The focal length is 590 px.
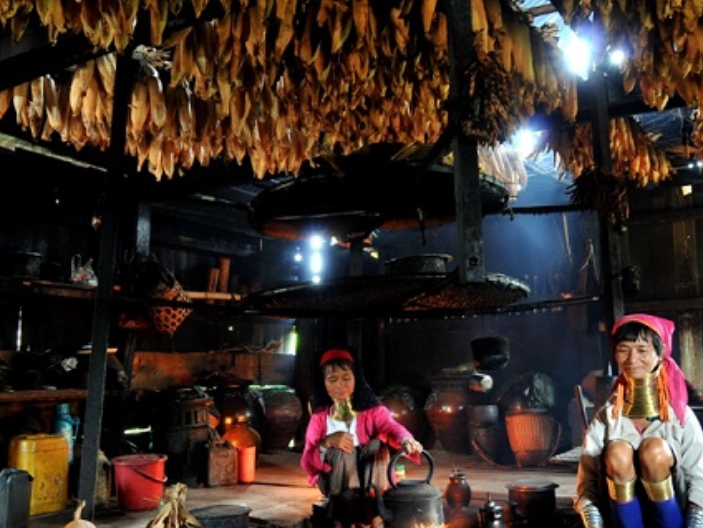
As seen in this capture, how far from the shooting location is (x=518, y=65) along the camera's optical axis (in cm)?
444

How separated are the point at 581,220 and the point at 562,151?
414 centimetres

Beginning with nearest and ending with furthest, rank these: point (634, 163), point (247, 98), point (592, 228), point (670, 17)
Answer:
point (670, 17) < point (247, 98) < point (634, 163) < point (592, 228)

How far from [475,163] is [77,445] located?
199 inches

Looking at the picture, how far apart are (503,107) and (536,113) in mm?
2635

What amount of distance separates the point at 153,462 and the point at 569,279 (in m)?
7.53

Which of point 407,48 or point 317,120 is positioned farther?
point 317,120

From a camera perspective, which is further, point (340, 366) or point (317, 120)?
point (317, 120)

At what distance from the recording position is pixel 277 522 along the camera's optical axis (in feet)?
15.4

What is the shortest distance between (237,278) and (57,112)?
5773 millimetres

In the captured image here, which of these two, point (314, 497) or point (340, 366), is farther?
point (314, 497)

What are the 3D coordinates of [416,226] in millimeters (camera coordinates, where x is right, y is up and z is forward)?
(591, 331, 5488)

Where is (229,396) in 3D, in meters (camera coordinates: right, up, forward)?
(-1.82, -1.97, 8.68)

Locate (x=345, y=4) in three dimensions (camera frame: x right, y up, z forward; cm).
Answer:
(-4, 158, 375)

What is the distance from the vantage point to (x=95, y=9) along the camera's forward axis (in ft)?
11.2

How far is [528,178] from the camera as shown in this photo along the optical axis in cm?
1134

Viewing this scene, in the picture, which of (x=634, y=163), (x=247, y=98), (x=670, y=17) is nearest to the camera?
(x=670, y=17)

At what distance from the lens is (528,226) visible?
11.0 m

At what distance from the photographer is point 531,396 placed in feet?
28.0

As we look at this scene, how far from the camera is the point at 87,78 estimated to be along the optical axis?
16.5ft

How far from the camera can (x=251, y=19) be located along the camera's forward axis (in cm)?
369

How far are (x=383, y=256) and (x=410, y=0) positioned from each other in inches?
340

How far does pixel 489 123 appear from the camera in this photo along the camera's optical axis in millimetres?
3144
